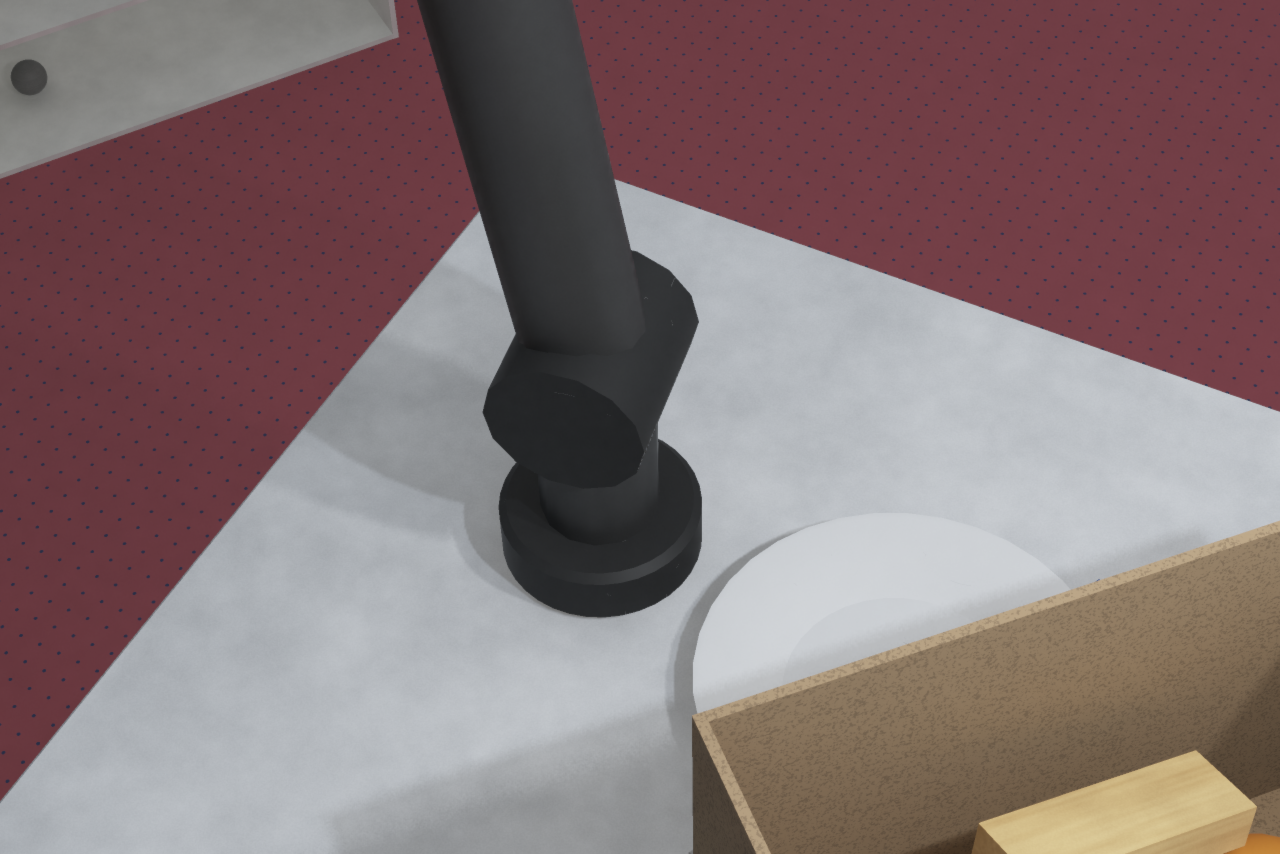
Looking through the camera, the spot at pixel [377, 487] is about one hundred eighteen centimetres away.
Seen from the camera, the spot at pixel [283, 478] lies at a depth of one hundred nineteen centimetres.
Relative to the camera, the spot at pixel [238, 698] sits at a depth of one hundred ten centimetres.
In this photo, of the spot at pixel [921, 618] and the spot at pixel [1254, 612], the one closer to the camera is the spot at pixel [1254, 612].
Weighing the spot at pixel [532, 462] against the spot at pixel [1270, 205] for camera distance, the nearer is the spot at pixel [532, 462].
